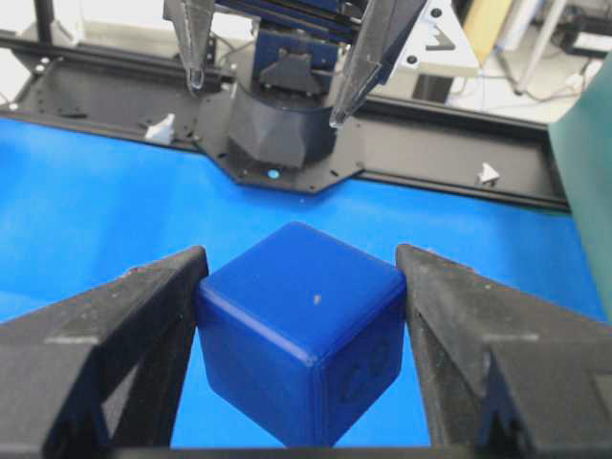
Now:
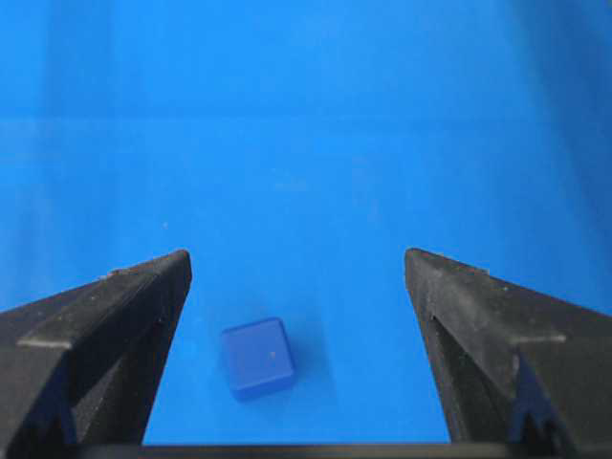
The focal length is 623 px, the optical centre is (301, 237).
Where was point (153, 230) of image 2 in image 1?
hidden
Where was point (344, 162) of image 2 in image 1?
hidden
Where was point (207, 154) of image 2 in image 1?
hidden
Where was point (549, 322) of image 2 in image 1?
on the gripper
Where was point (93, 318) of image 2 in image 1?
on the gripper
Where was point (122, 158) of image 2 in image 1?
hidden
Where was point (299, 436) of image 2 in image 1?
out of view
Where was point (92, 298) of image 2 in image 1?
on the gripper
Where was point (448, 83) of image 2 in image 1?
hidden
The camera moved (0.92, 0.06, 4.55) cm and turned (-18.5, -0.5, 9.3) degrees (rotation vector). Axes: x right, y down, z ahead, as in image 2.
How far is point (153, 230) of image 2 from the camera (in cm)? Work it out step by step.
Same point in image 1: hidden, so can't triangulate
Depth ≈ 45.8 cm
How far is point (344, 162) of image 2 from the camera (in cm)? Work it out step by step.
Same point in image 1: hidden, so can't triangulate
Depth ≈ 49.4 cm
